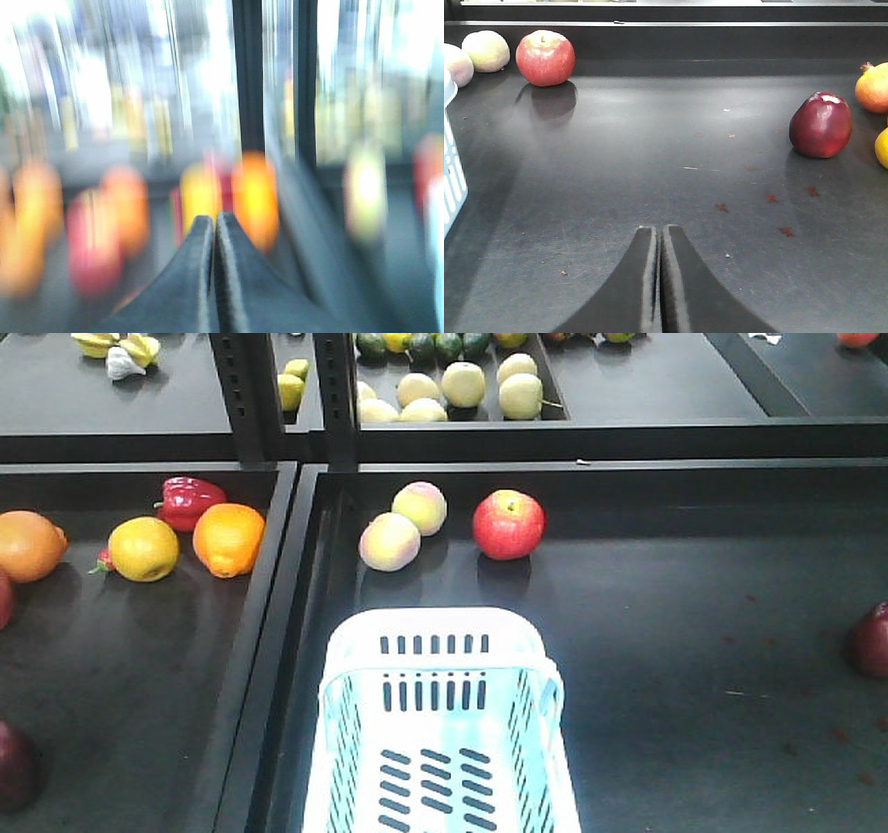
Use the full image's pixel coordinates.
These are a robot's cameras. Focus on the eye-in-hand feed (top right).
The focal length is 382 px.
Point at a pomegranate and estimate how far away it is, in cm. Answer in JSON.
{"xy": [881, 88], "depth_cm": 58.8}
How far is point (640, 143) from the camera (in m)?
0.565
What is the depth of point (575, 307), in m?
0.350
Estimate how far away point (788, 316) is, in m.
0.347
